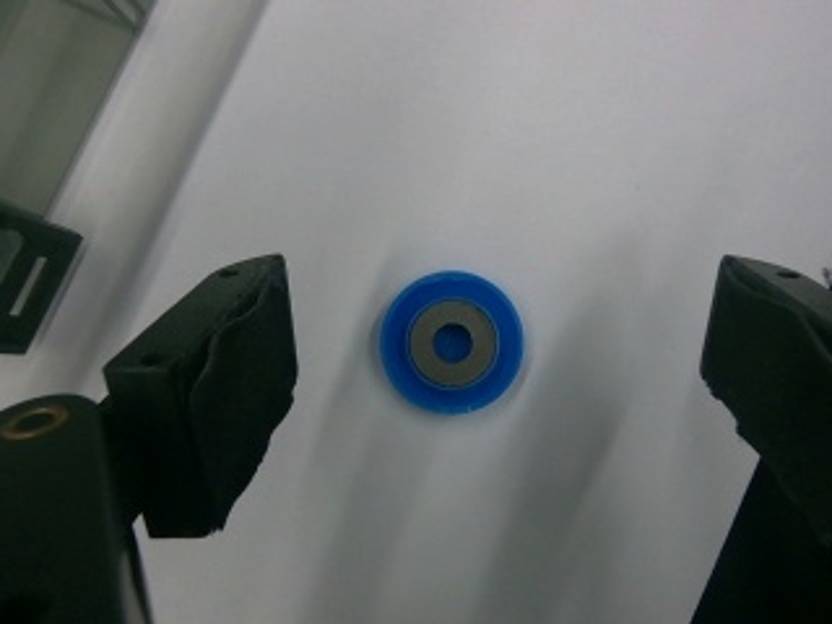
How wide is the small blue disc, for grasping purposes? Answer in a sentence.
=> A grasp on the small blue disc requires a jaw opening of about 0.029 m.
